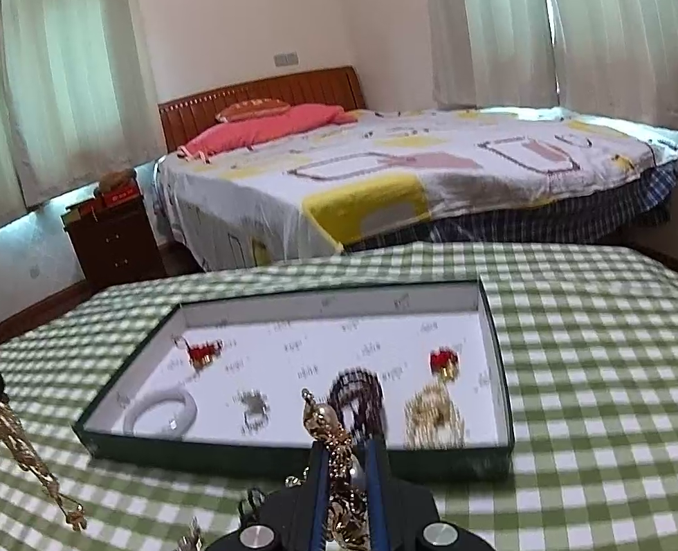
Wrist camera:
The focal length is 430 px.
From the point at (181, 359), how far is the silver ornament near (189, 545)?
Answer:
0.23 m
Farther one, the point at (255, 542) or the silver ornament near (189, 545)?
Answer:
the silver ornament near (189, 545)
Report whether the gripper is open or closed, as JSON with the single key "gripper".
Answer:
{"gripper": "closed"}
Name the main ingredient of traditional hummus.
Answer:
Chickpeas
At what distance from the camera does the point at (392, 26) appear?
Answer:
2.33 m
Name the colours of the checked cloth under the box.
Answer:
Green and white
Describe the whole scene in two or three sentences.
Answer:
A gripper holds a gold-coloured piece of jewellery in front of a shallow box with a white lining, which contains a pale bangle and several small ornaments. The box rests on a green and white checked cloth. Behind it is a bedroom with a bed, a small dark bedside cabinet and pale curtains.
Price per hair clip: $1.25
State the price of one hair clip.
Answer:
$1.25
